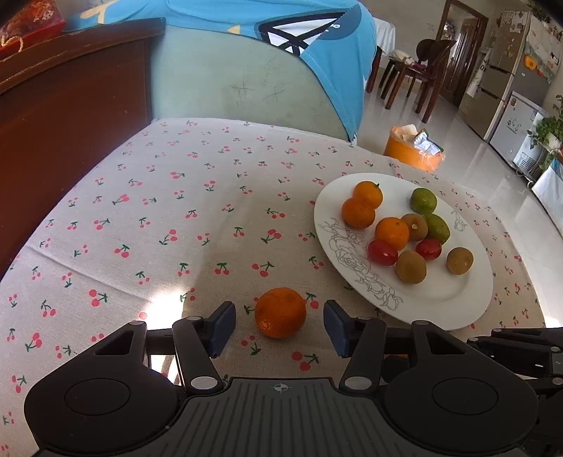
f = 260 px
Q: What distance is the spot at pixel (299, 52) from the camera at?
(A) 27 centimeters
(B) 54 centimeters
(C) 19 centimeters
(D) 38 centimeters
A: (A) 27 centimeters
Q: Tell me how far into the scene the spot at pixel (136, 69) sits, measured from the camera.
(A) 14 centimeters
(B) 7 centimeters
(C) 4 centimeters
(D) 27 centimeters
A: (D) 27 centimeters
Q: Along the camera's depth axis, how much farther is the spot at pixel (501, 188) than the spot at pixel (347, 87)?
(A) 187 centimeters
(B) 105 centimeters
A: (B) 105 centimeters
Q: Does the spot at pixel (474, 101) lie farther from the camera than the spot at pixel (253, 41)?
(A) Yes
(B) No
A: (A) Yes
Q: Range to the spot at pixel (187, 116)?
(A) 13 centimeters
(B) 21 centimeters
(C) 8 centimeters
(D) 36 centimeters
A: (D) 36 centimeters
